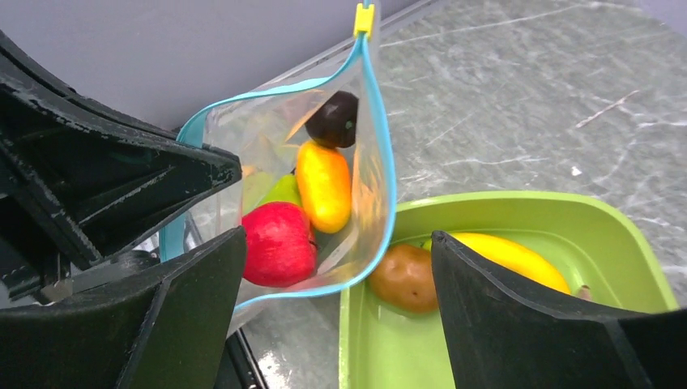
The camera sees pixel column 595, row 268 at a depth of 35.9 cm.
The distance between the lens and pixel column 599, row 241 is 34.6 cm.
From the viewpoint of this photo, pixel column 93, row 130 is 13.7 cm away.
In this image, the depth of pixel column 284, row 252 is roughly 28.4 cm.
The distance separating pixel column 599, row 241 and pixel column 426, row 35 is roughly 36.8 cm.
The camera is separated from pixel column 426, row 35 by 53.3 cm.
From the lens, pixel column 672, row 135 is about 43.1 cm away.
